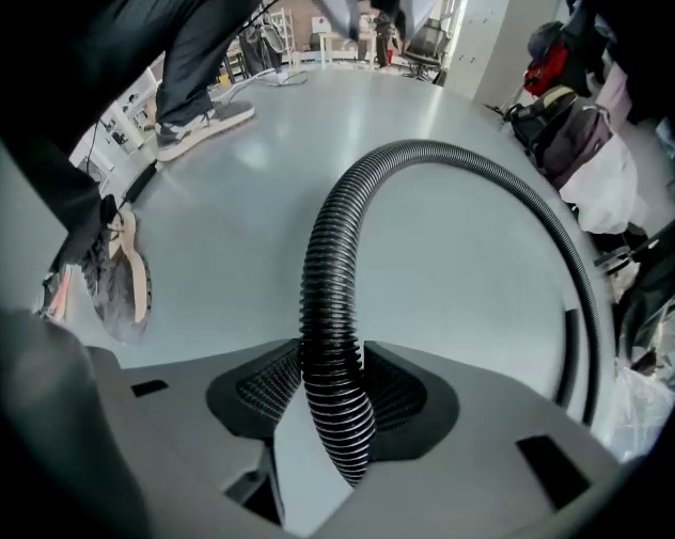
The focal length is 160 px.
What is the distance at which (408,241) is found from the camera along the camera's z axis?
18.4 cm

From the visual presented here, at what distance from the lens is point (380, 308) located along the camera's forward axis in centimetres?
15.7

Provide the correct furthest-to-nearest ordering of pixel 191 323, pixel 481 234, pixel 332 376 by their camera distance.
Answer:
pixel 481 234, pixel 191 323, pixel 332 376

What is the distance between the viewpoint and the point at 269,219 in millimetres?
193

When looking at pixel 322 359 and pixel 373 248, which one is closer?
pixel 322 359

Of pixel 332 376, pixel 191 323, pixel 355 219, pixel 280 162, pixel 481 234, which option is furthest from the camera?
pixel 280 162

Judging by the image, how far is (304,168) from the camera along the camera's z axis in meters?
0.229

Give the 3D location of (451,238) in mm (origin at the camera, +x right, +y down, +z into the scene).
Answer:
(152, -40, 189)

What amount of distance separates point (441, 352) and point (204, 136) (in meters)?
0.612

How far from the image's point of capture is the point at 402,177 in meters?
0.224

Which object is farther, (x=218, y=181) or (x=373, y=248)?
(x=218, y=181)

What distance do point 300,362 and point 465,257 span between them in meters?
0.221

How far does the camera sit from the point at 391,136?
0.895ft

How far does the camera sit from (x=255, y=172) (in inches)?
8.87

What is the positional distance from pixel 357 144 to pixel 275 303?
30.5cm

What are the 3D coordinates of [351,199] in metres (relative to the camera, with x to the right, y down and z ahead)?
(0.011, -0.054, 0.118)

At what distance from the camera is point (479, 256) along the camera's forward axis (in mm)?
182

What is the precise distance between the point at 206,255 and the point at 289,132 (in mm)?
298

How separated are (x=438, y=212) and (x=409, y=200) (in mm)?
46

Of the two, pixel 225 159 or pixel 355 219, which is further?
pixel 225 159

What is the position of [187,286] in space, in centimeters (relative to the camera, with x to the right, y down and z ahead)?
(-18.8, 2.3, 15.9)

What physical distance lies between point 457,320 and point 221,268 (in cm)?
28.1

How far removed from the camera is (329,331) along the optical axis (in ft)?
0.312
